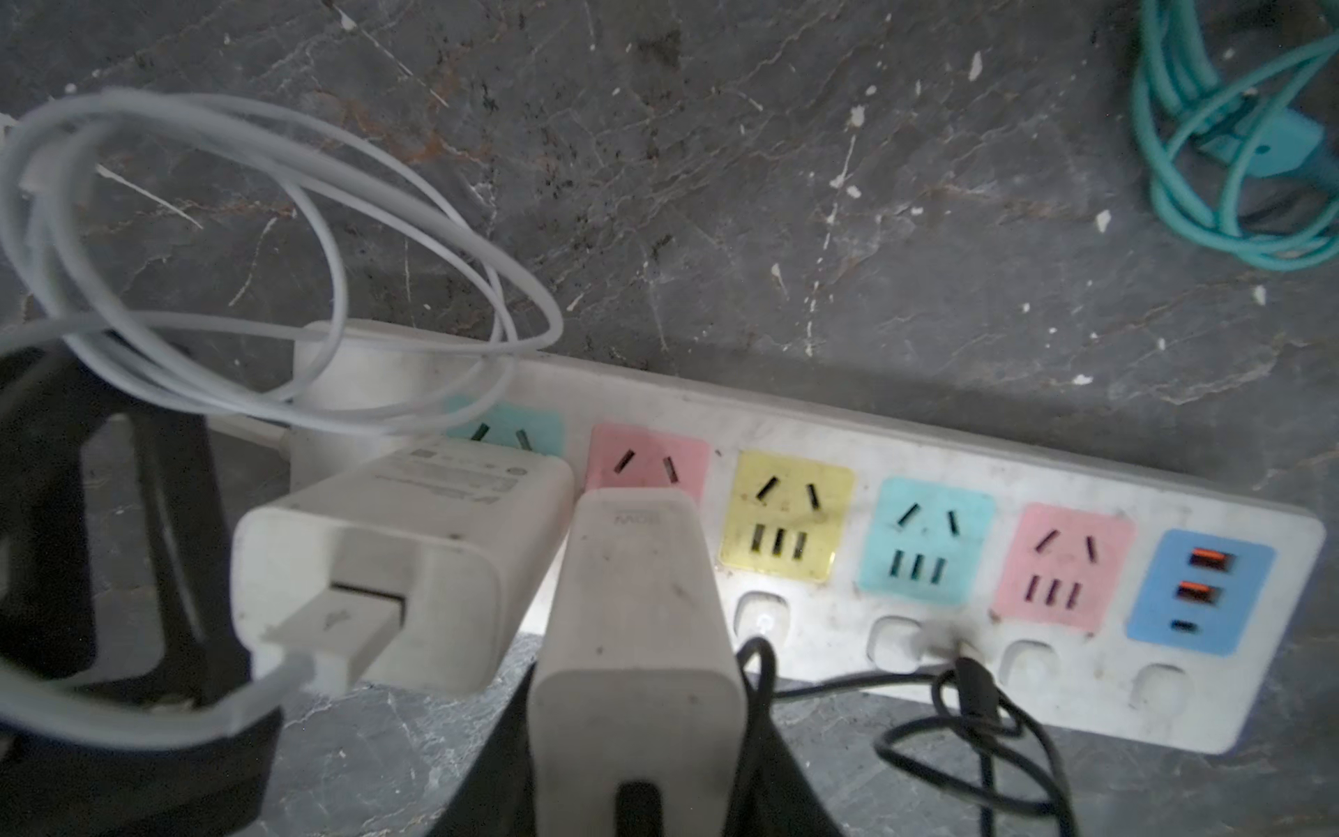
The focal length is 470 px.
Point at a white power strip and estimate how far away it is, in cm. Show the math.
Pixel: (1118, 582)
Endpoints: (852, 670), (900, 422)
Span in pixels = sqrt((900 - 852)^2 + (670 - 422)^2) = 253 px
Actual span: about 7.3 cm
Depth = focal length * actual span / span in pixels = 470 * 7.3 / 253 = 13.6 cm
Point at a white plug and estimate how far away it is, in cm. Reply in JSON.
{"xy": [425, 538], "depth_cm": 7.7}
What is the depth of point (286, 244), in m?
0.152
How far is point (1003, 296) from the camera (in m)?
0.153
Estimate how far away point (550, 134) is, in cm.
14.6
